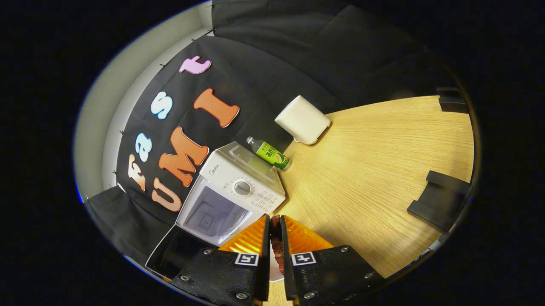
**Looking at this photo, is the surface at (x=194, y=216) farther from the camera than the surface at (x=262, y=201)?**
yes

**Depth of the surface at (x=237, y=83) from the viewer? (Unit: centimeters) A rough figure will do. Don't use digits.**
seventy centimetres

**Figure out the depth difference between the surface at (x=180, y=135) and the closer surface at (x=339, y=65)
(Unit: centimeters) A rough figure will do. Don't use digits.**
twenty-one centimetres

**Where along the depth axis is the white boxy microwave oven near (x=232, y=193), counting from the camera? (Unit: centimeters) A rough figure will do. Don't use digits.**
thirty-one centimetres

